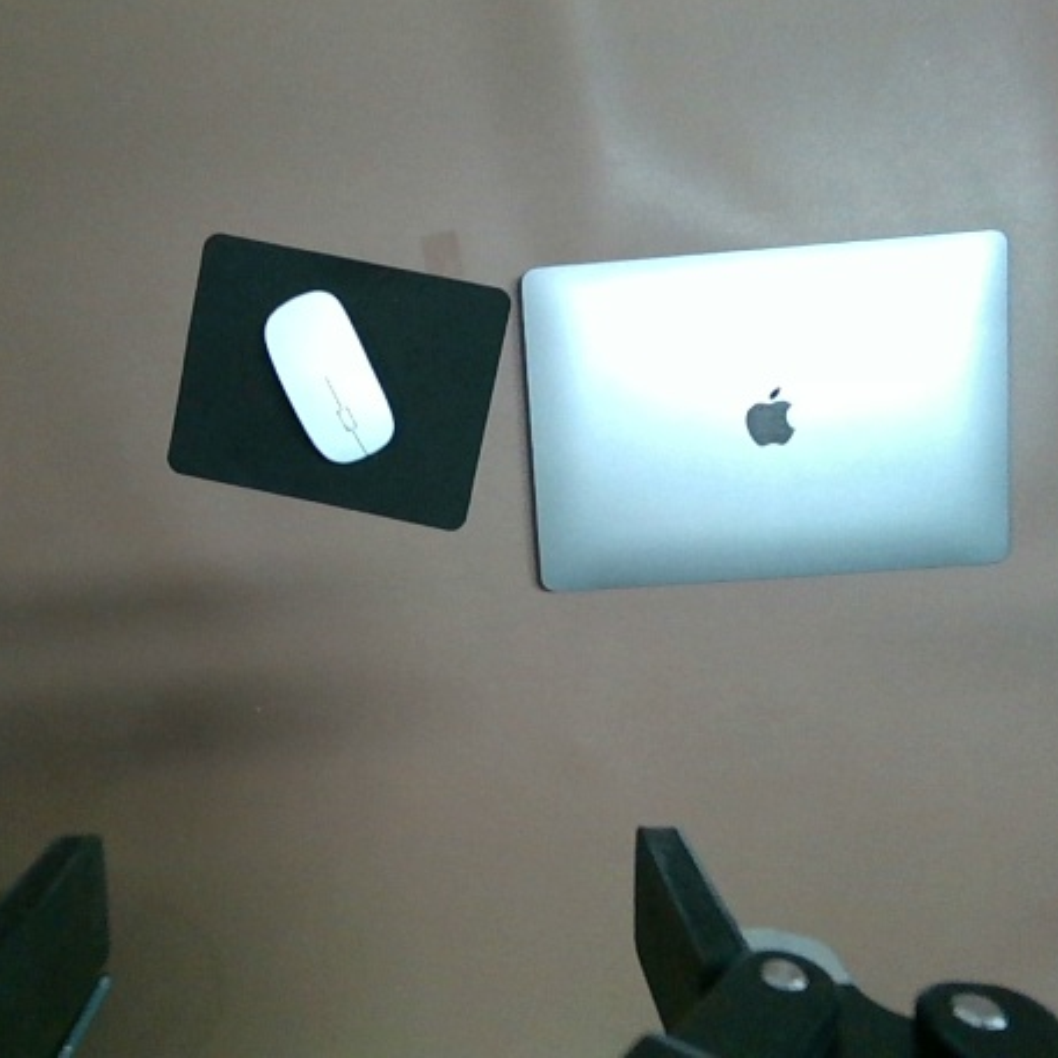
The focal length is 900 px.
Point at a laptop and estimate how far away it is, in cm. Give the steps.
Location: (757, 414)
Edges: (532, 428), (1006, 396)
Size in the image = √((1006 - 532)² + (428 - 396)²) = 475 px
Physical size ≈ 30.1 cm
Depth = focal length · physical size / size in the image = 900 · 30.1 / 475 = 57.0 cm
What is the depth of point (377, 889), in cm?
64.0
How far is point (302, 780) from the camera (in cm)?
63.4
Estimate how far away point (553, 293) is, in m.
0.57
